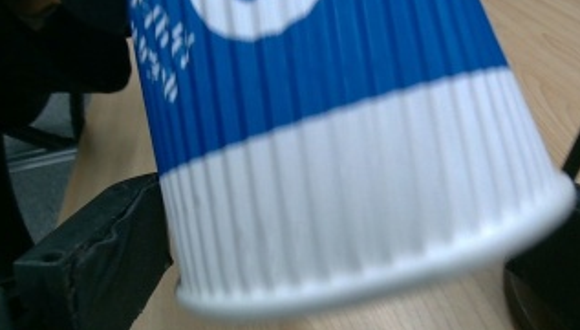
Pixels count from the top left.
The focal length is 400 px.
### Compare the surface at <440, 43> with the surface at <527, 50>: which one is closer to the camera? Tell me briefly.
Looks like the surface at <440, 43>.

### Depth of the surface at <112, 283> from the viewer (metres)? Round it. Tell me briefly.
Approximately 0.07 m.

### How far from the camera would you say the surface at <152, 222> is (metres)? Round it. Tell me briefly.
Depth: 0.08 m.

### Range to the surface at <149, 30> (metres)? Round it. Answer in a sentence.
That's 0.06 m.

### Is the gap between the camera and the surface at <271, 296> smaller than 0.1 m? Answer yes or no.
Yes.

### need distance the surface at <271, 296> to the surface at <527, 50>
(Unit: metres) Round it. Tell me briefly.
About 0.37 m.

